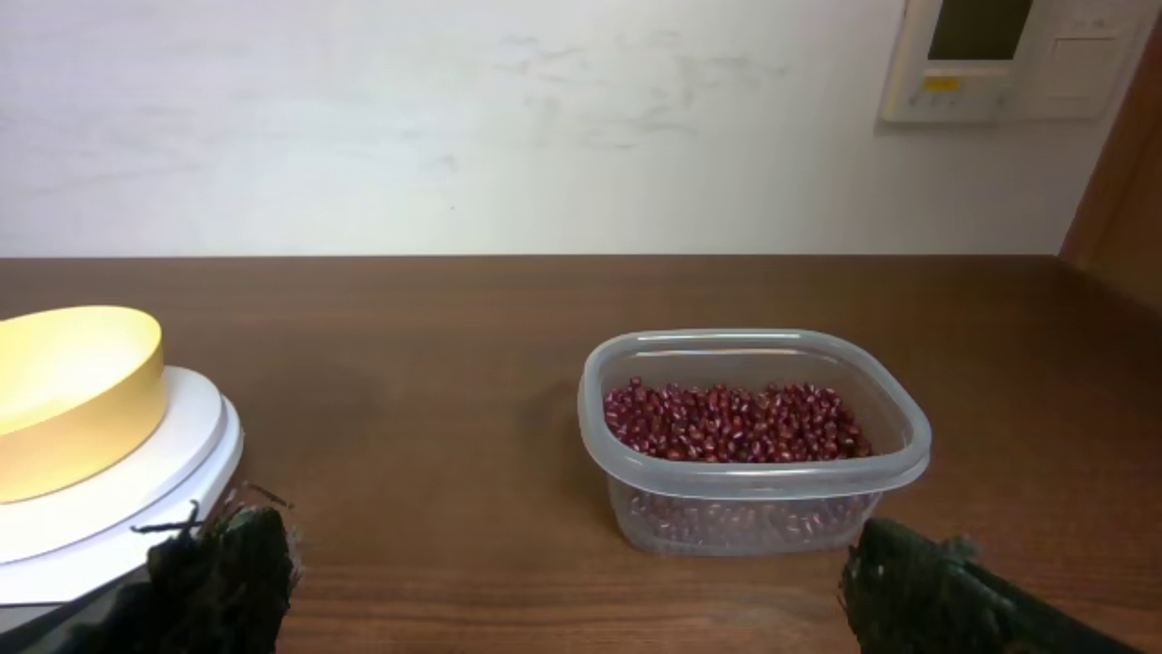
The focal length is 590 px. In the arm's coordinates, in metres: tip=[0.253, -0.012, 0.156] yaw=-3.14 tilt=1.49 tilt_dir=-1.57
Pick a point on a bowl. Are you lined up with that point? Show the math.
Bowl: pixel (115, 411)
Going straight down, the gripper lands: below the image
Offset right in the image ≈ -0.218 m
Offset up in the image ≈ 0.152 m
Image right, in the arm's axes = (cos(yaw), sin(yaw)) = (cos(-3.14), sin(-3.14)) = (-1.000, -0.002)
Image up, in the arm's axes = (-sin(yaw), cos(yaw)) = (0.002, -1.000)
Move = offset right × image right + offset up × image up = -0.218 × (-1.000, -0.002) + 0.152 × (0.002, -1.000) = (0.218, -0.152) m
Target = tip + move = (0.253, -0.012) + (0.218, -0.152) = (0.471, -0.164) m
Distance to move = √(0.218² + (-0.152)²) = 0.266 m
Lined up (within 0.02 m)? 0.266 ≥ 0.02, so no
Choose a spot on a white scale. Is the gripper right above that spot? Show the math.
White scale: pixel (69, 544)
Going straight down, the gripper lands: below the image
Offset right in the image ≈ -0.227 m
Offset up in the image ≈ 0.112 m
Image right, in the arm's axes = (cos(yaw), sin(yaw)) = (cos(-3.14), sin(-3.14)) = (-1.000, -0.002)
Image up, in the arm's axes = (-sin(yaw), cos(yaw)) = (0.002, -1.000)
Move = offset right × image right + offset up × image up = -0.227 × (-1.000, -0.002) + 0.112 × (0.002, -1.000) = (0.227, -0.112) m
Target = tip + move = (0.253, -0.012) + (0.227, -0.112) = (0.480, -0.124) m
Distance to move = √(0.227² + (-0.112)²) = 0.253 m
Lined up (within 0.02 m)? 0.253 ≥ 0.02, so no
